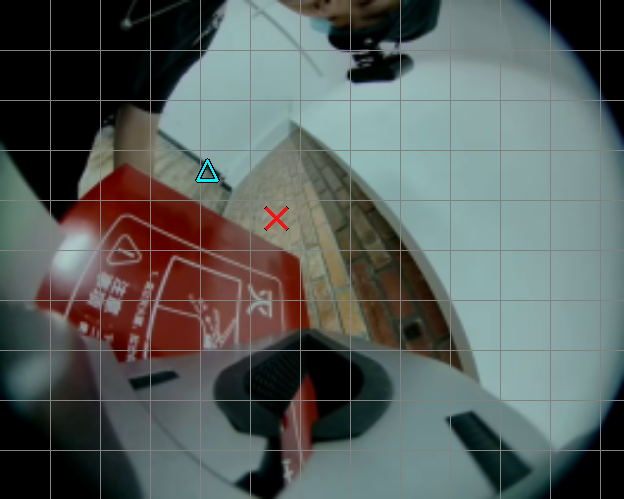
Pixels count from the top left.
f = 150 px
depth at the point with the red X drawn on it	741 millimeters
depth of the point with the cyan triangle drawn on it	1944 millimeters
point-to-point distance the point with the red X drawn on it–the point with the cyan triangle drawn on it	2307 millimeters
